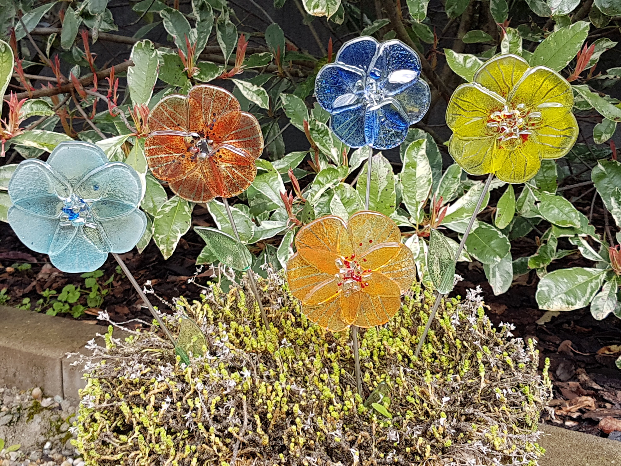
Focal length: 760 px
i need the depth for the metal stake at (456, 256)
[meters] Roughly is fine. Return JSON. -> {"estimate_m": 0.66}
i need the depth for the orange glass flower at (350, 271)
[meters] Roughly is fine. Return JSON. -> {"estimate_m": 0.60}
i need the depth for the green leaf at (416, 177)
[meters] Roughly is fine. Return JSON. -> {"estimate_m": 0.71}
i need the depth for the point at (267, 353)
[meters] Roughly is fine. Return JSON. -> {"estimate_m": 0.71}
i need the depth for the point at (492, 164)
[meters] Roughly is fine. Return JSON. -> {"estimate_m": 0.61}
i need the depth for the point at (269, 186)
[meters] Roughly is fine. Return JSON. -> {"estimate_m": 0.75}
